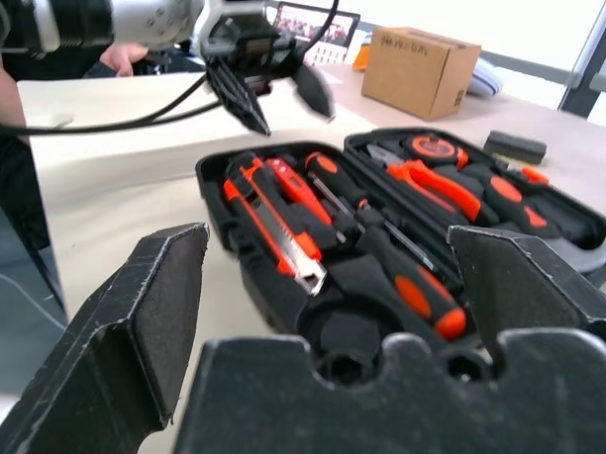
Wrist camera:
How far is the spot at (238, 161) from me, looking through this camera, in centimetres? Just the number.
33.2

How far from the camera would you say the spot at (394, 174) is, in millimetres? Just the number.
348

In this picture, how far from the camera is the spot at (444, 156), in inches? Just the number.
15.2

